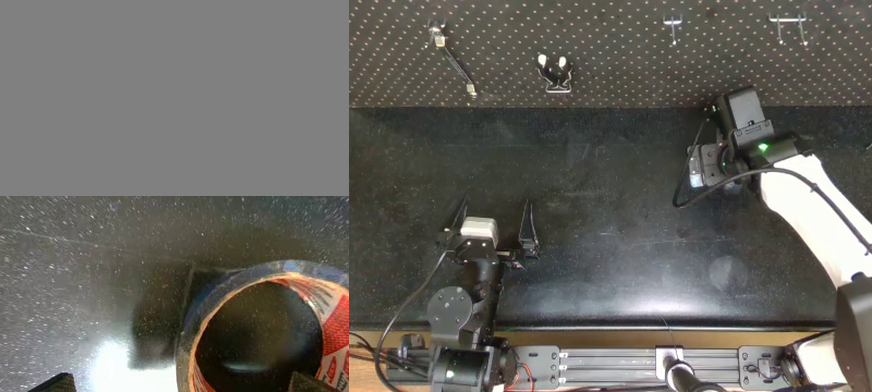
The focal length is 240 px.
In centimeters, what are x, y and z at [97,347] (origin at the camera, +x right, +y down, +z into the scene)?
(-4.8, 3.4, 15.2)

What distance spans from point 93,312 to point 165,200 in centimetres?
8.1

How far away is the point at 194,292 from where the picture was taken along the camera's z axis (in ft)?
0.473

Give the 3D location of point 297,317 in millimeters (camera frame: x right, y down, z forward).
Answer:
(73, 14, 138)

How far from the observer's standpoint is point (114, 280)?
0.149 meters

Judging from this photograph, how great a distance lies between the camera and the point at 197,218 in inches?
5.62

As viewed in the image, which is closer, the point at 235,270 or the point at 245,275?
the point at 245,275

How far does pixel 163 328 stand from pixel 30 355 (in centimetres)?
8.9

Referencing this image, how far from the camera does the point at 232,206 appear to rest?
0.141m

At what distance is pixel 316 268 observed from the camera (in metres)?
0.090

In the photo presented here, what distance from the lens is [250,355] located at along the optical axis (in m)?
0.140

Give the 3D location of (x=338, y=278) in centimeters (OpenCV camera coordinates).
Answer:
(6.3, -0.6, 8.9)

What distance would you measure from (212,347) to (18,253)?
5.31 inches

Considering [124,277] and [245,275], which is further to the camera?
[124,277]

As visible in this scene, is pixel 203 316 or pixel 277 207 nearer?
pixel 203 316

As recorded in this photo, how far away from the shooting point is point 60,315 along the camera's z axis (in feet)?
0.504

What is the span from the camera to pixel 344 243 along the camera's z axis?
134 millimetres

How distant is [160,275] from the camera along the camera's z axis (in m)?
0.146

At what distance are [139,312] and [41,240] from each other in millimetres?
77

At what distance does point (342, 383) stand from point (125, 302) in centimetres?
12.2
